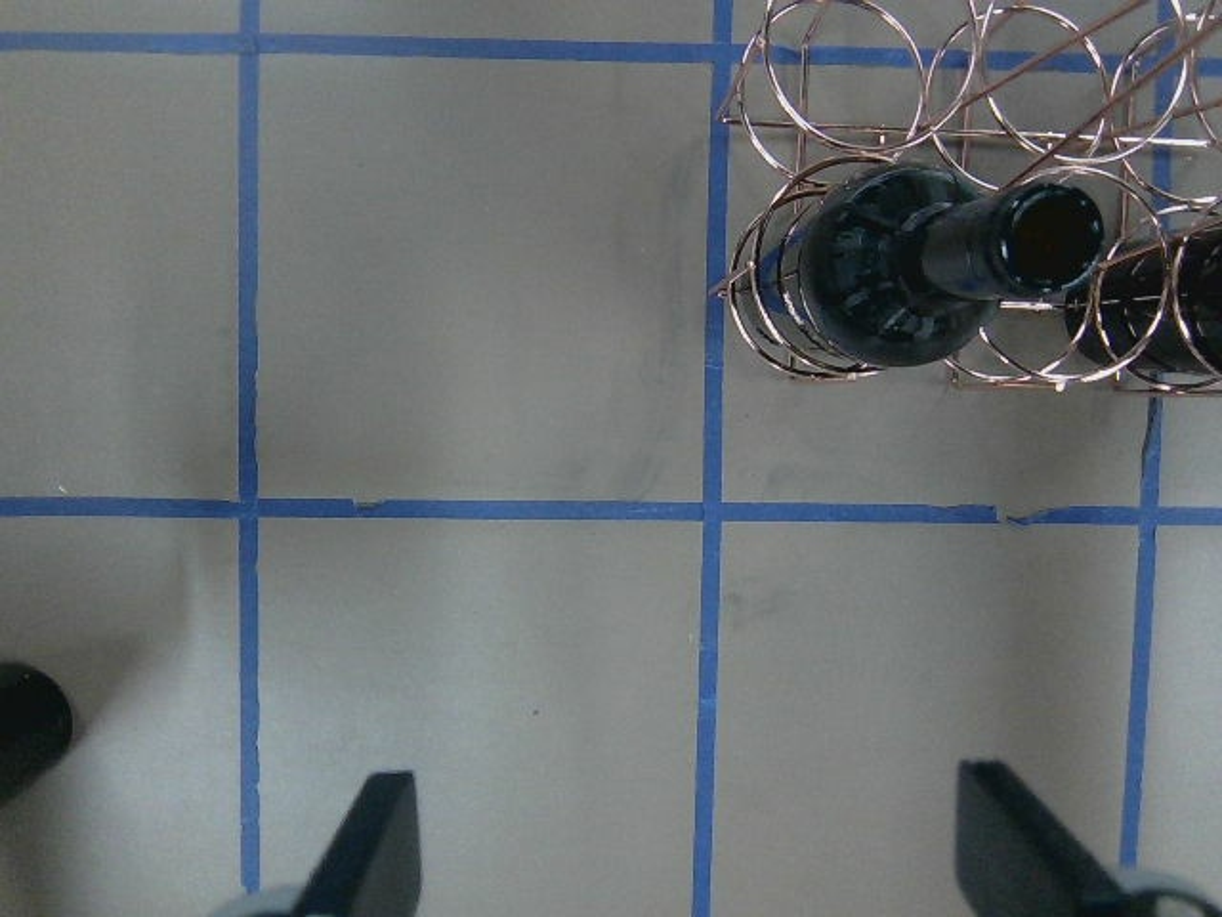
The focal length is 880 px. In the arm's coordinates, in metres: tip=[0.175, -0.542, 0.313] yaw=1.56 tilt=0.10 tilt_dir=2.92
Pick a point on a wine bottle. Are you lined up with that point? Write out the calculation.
Wine bottle: pixel (909, 262)
Going straight down, the gripper lands at: (629, 569)
Offset right in the picture ≈ 0.082 m
Offset up in the picture ≈ 0.118 m
Picture right, in the arm's axes = (cos(yaw), sin(yaw)) = (cos(1.56), sin(1.56)) = (0.011, 1.000)
Picture up, in the arm's axes = (-sin(yaw), cos(yaw)) = (-1.000, 0.011)
Move = offset right × picture right + offset up × picture up = 0.082 × (0.011, 1.000) + 0.118 × (-1.000, 0.011) = (-0.117, 0.083) m
Goal = tip + move = (0.175, -0.542) + (-0.117, 0.083) = (0.058, -0.459) m
Length of the move = √((-0.117)² + 0.083²) = 0.143 m
Lined up (within 0.02 m)? 0.143 ≥ 0.02, so no
